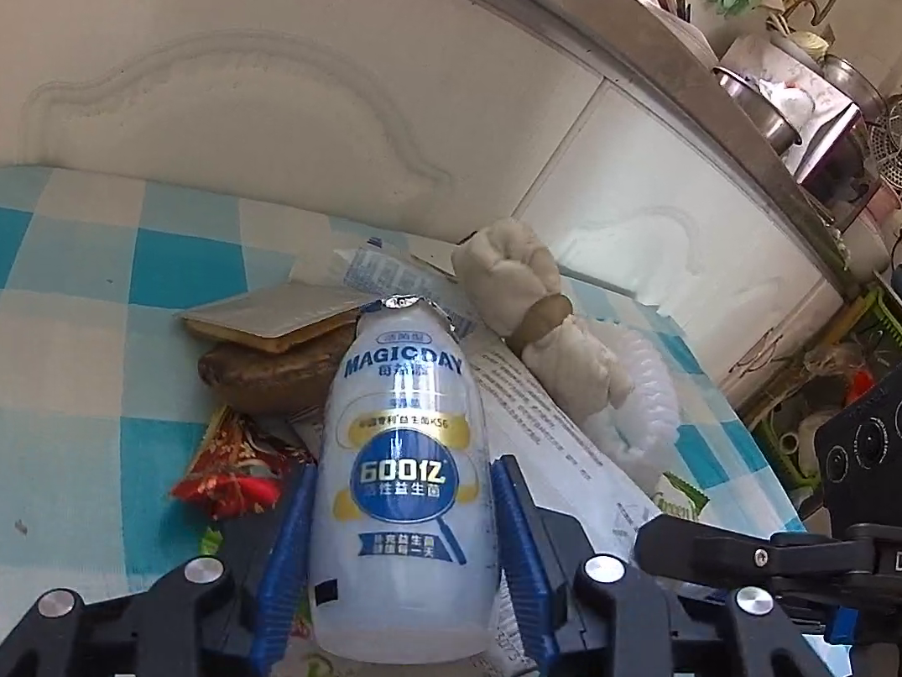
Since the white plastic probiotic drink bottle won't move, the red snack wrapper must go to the right in the image to meet it.
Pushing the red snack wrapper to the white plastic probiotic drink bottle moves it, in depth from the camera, closer
